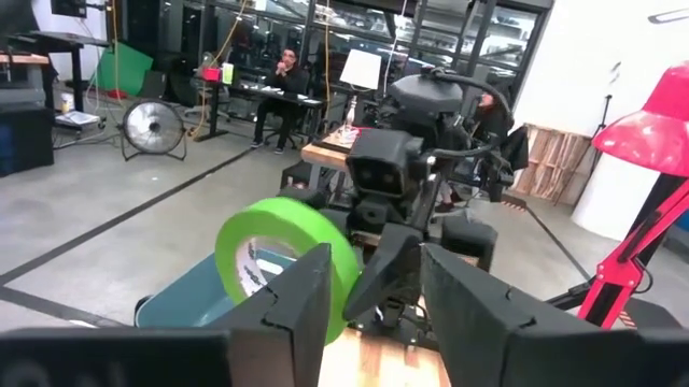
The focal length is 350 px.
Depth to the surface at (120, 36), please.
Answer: Roughly 459 centimetres.
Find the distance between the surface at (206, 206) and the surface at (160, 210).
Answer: Roughly 32 centimetres.
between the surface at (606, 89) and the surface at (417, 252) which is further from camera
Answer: The surface at (606, 89).
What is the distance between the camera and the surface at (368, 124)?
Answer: Roughly 233 centimetres.
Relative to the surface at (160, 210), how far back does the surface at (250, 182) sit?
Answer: Roughly 77 centimetres.
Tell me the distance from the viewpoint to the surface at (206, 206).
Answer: Roughly 274 centimetres.
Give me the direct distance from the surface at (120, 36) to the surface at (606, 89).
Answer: Roughly 593 centimetres.
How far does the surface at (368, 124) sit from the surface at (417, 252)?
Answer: Roughly 213 centimetres.
